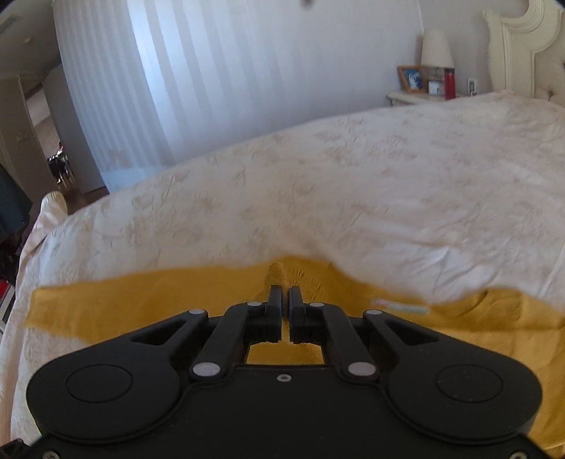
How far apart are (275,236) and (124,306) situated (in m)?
0.232

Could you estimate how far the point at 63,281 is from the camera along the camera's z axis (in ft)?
1.106

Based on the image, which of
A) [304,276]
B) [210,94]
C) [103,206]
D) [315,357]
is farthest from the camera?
[210,94]

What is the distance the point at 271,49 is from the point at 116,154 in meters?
1.144

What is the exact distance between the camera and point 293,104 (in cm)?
124.4

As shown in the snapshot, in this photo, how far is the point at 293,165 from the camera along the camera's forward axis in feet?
1.691

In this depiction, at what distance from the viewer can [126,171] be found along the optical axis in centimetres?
143.5

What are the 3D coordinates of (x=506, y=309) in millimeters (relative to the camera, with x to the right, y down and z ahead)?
(217, 76, 185)

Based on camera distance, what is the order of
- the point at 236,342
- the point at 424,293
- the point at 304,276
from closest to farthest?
the point at 236,342 < the point at 424,293 < the point at 304,276

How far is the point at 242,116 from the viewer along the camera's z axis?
1203mm

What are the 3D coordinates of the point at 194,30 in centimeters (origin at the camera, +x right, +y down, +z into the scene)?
(-43.2, -94.1, 89.4)

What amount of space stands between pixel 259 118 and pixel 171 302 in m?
1.151

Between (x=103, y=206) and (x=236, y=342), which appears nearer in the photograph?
(x=236, y=342)

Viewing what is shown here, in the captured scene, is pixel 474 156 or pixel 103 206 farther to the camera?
pixel 103 206

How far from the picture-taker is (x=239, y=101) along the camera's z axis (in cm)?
116.0

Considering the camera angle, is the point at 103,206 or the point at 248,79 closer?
the point at 103,206

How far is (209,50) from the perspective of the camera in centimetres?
97.7

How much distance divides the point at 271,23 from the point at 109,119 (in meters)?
1.067

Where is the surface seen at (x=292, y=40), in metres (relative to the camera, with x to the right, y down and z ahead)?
(0.027, -0.960, 1.060)

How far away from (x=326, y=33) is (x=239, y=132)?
2.355 feet

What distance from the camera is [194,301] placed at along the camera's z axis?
286 mm

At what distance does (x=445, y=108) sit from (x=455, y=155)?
1.039 ft

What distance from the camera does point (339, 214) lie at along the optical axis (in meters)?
0.365
